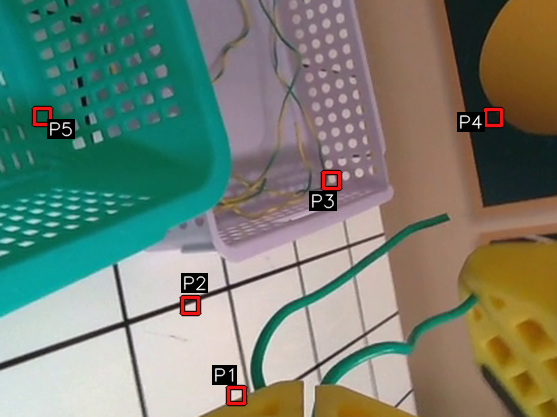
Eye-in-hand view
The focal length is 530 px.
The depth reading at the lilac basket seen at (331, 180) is 527 mm.
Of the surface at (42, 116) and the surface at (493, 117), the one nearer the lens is the surface at (42, 116).
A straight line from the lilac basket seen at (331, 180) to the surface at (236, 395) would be 224 mm long.
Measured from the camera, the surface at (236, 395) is 416 mm away.
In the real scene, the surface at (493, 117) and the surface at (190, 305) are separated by 441 mm, point to point.
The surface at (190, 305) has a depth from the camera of 392 mm.
